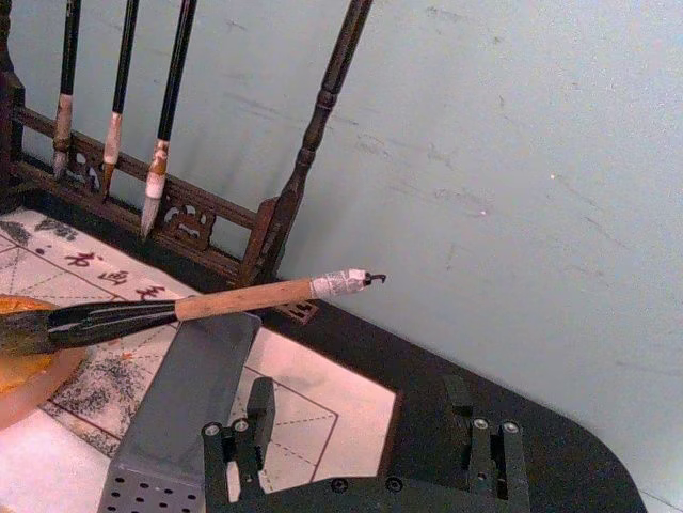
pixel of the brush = (245, 297)
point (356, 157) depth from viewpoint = 0.40 m
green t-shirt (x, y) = not visible
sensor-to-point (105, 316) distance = 0.23 m
